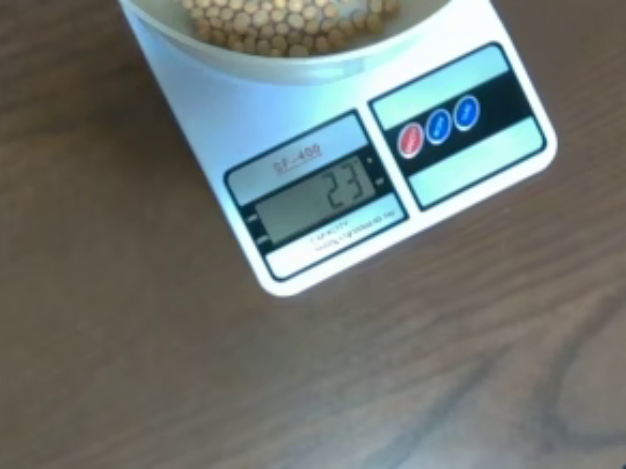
- Report the point-to-point distance between the point at (487, 61) and the scale near (511, 142). Measure in inches. Leave out the unit.
= 1.5
- Tell me the distance from the viewpoint to the scale near (511, 142). Measure in inches. Leave out the unit.
= 12.6
- If you measured straight from the point at (594, 219) to the point at (93, 56) with a ruler, what would you get? Measure in inches. Leave out the unit.
= 10.0
